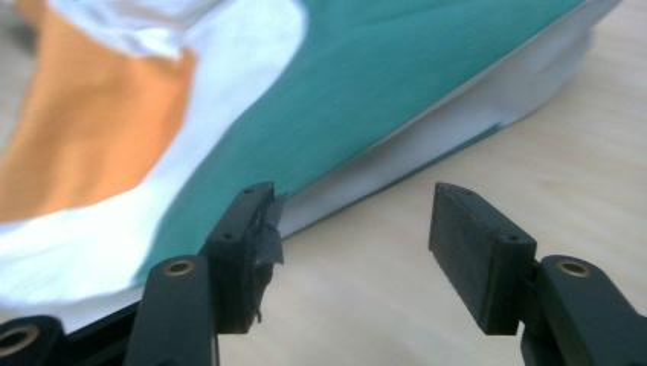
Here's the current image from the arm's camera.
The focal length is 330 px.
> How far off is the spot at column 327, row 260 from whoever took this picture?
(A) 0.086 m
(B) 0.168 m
B
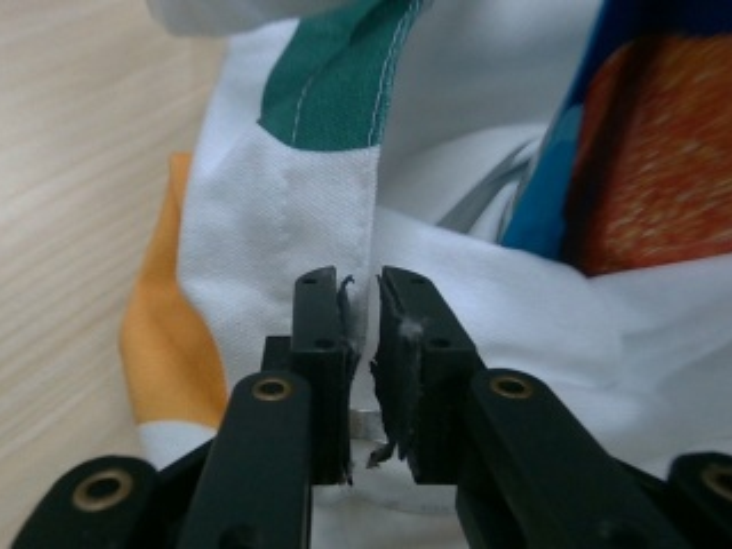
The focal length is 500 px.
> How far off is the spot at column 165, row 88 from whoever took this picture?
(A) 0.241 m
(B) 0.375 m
A
